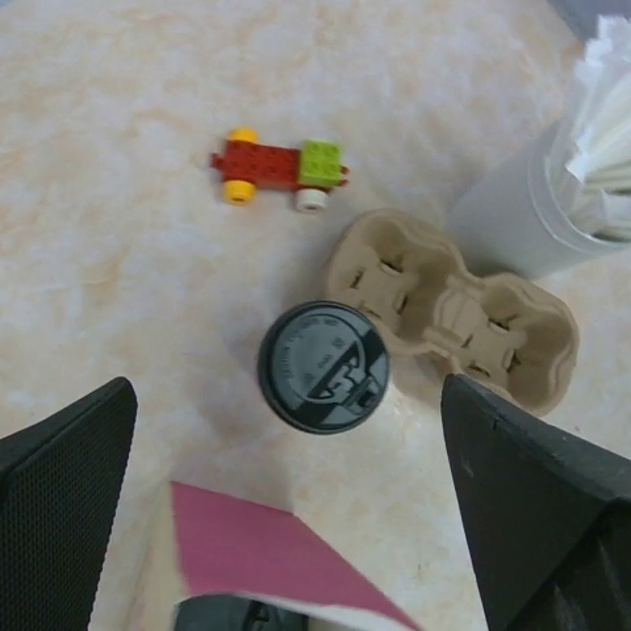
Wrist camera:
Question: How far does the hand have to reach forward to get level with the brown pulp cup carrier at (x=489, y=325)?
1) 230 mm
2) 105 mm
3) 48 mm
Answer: 1)

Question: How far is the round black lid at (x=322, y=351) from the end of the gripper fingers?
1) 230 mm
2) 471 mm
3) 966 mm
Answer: 1)

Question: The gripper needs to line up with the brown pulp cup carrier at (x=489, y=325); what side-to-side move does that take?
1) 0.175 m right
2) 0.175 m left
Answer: 1)

